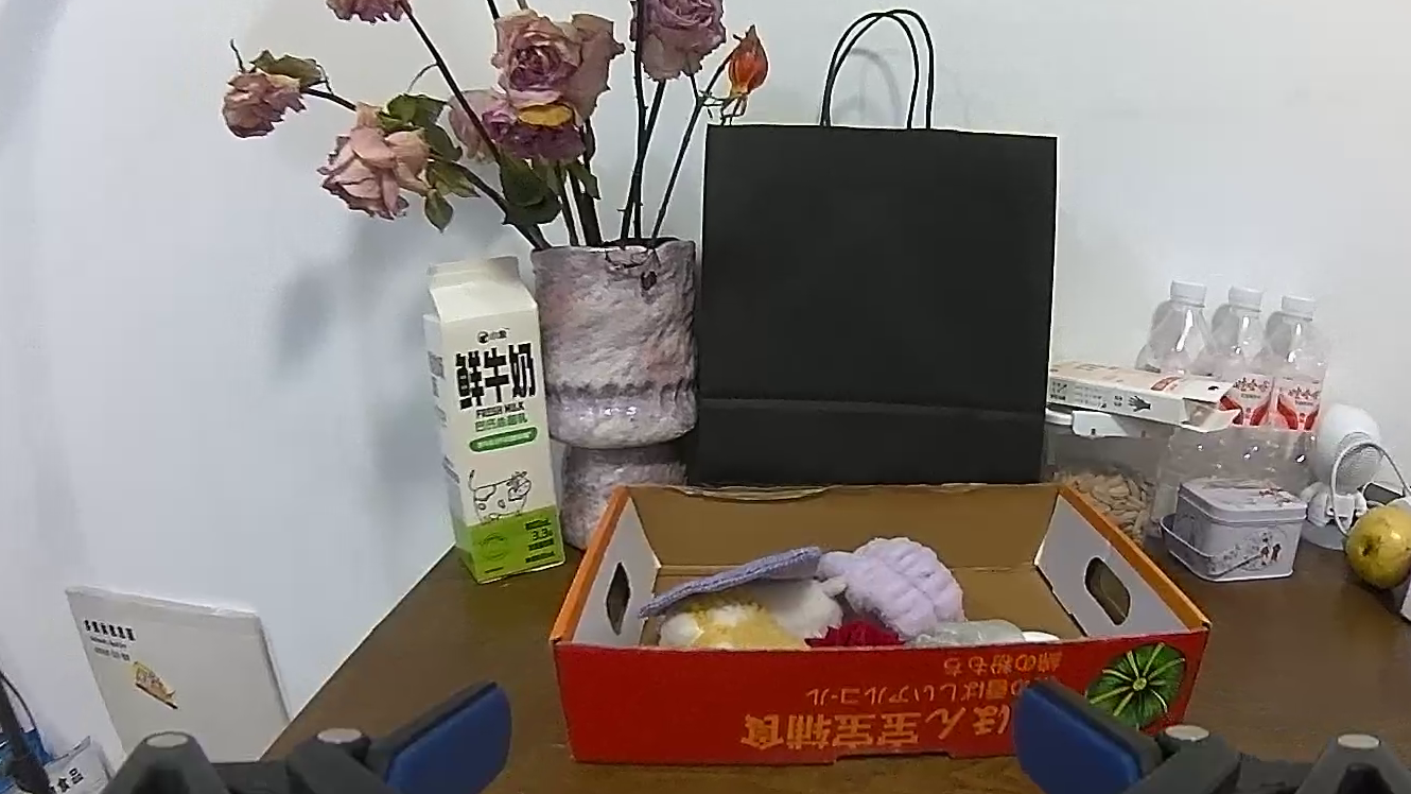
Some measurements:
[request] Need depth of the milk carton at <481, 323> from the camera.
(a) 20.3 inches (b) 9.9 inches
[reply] (a) 20.3 inches
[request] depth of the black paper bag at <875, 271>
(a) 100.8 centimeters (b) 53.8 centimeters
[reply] (b) 53.8 centimeters
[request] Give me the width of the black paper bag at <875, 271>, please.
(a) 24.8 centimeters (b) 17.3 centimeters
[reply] (a) 24.8 centimeters
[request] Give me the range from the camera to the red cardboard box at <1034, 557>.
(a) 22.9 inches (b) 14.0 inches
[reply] (a) 22.9 inches
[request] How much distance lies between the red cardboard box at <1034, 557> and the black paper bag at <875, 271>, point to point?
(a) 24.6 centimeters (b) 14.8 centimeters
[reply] (a) 24.6 centimeters
